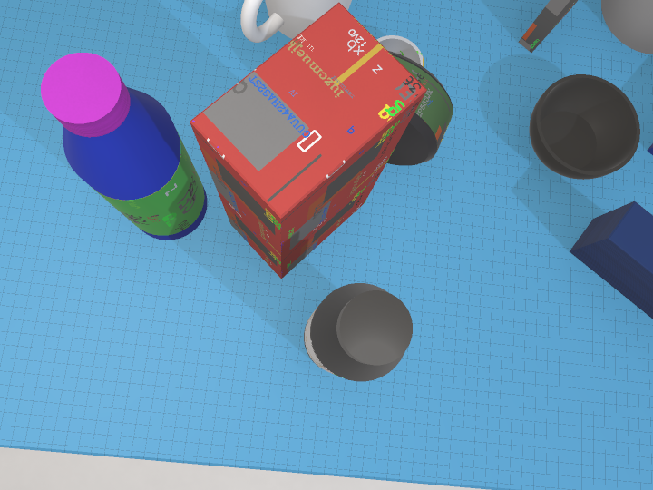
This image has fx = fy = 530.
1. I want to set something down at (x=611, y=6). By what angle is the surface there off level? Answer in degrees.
85 degrees
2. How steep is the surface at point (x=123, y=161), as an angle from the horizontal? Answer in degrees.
68 degrees
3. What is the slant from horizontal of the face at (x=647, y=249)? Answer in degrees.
0 degrees
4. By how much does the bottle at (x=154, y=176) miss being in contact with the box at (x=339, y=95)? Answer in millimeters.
19 mm
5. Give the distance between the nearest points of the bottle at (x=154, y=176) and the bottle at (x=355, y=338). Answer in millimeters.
98 mm
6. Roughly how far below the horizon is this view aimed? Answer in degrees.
78 degrees
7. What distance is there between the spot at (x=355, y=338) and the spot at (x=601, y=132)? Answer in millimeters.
293 mm
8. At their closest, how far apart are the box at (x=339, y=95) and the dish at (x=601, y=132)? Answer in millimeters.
124 mm
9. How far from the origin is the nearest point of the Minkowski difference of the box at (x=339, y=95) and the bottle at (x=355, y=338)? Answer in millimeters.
31 mm
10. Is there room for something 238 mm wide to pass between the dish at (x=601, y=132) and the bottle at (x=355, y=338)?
no
